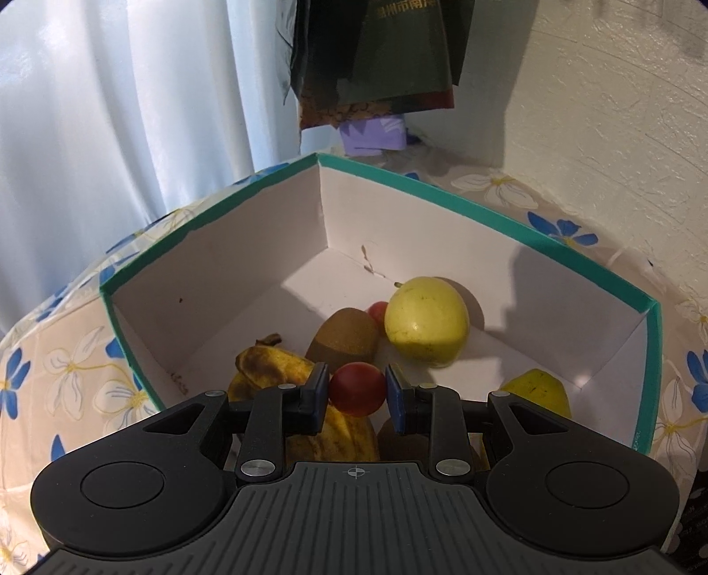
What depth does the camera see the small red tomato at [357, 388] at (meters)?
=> 0.140 m
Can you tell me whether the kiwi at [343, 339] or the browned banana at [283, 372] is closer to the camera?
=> The browned banana
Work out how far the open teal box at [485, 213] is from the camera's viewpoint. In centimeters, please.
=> 20.1 cm
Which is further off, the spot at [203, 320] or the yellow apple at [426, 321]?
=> The spot at [203, 320]
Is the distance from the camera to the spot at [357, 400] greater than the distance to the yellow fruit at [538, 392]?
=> No
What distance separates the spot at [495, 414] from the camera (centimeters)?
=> 8.4 cm
